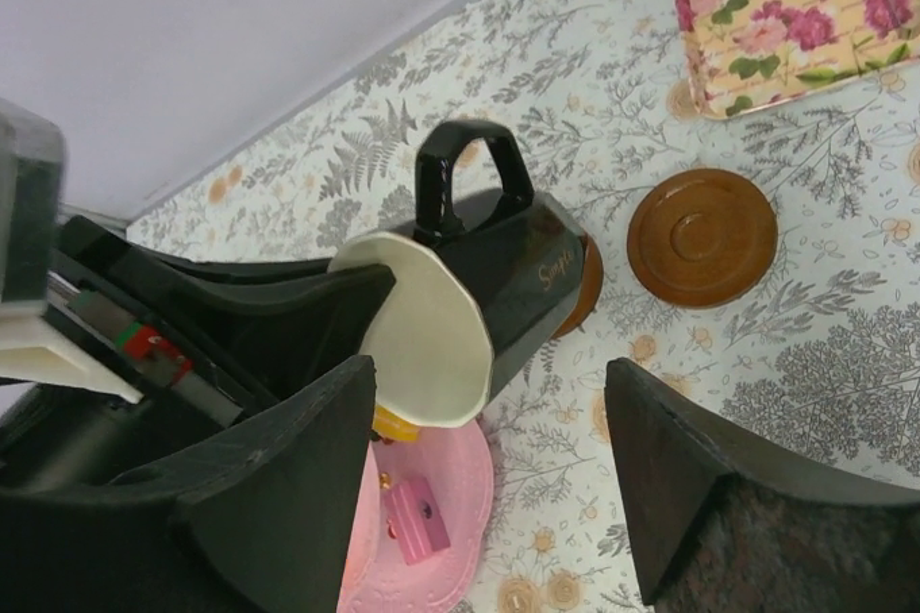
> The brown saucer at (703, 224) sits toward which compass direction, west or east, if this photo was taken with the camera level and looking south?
west
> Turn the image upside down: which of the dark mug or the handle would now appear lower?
the handle
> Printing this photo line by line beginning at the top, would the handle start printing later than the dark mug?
no
